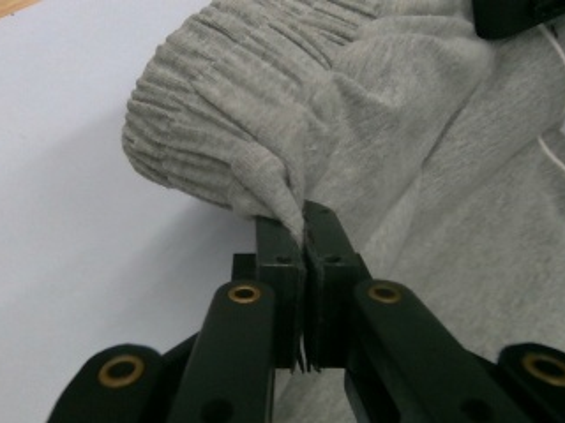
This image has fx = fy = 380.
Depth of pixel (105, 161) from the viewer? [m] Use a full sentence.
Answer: The distance between the lens and pixel (105, 161) is 0.208 m.
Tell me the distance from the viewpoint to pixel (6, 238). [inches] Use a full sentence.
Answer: Pixel (6, 238) lies at roughly 7.0 in from the camera.
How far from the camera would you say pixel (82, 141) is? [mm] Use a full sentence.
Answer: The distance from the camera to pixel (82, 141) is 212 mm.
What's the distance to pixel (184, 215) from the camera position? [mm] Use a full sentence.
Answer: In camera coordinates, pixel (184, 215) has a depth of 200 mm.
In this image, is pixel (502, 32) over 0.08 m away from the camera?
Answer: Yes
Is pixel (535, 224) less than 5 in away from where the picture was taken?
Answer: No
